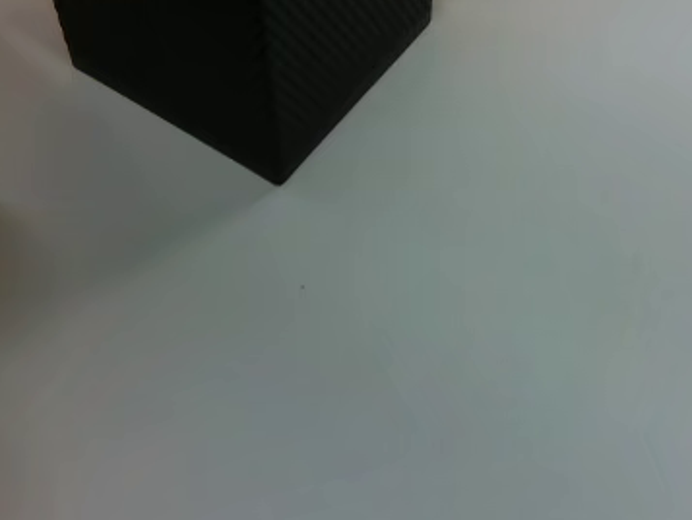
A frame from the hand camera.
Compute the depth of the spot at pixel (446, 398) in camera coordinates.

0.266m

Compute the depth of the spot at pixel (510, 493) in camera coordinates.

0.254m

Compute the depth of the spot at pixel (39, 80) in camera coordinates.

0.318m

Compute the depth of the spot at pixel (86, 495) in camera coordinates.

0.255m

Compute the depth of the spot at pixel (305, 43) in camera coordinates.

0.271m

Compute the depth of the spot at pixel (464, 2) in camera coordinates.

0.333m

